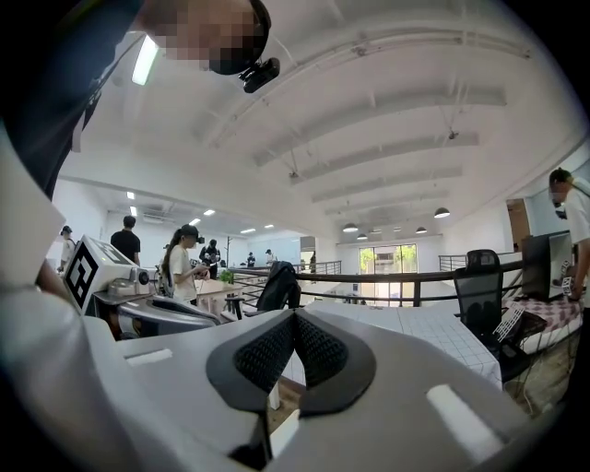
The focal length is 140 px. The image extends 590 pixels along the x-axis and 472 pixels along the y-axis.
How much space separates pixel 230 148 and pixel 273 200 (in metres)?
1.669

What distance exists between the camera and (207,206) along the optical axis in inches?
90.86

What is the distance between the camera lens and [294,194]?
4464 mm

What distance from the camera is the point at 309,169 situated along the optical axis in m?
3.651

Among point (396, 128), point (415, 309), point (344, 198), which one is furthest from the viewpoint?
point (344, 198)

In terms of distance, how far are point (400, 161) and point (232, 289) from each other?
4.791m

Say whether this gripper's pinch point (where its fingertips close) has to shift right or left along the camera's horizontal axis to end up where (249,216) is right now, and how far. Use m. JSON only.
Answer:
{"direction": "left", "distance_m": 1.057}

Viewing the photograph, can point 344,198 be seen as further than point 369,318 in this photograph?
Yes

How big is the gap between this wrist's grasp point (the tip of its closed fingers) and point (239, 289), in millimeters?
2205

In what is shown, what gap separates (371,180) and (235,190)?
4027 millimetres

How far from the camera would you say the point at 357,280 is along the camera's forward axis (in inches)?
49.83

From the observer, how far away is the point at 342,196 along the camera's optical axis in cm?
465.3

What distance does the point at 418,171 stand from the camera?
315.9 cm

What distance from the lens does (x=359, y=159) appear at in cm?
305.2

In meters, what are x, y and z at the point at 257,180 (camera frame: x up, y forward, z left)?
(1.447, 3.276, 0.943)

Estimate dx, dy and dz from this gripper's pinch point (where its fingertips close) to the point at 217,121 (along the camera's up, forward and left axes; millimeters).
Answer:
(1941, 1573, 1255)

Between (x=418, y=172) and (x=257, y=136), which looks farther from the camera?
(x=418, y=172)

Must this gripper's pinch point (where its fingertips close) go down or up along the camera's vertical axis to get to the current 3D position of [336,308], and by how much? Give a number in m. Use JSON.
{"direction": "down", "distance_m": 0.558}

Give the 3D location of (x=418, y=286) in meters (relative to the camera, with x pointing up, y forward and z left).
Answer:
(-0.419, 0.941, -1.064)

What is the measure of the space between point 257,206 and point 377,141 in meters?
3.202

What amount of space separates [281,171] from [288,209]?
1158mm

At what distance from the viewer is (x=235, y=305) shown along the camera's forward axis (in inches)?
58.82

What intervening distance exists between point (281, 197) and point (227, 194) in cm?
169.5

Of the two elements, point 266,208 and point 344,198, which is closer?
point 266,208

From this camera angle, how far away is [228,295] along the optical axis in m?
1.853

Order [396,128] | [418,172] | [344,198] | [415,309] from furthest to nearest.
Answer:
[344,198]
[418,172]
[396,128]
[415,309]

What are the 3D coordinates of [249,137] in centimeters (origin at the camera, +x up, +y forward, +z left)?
(201.9, 237.8, 92.5)
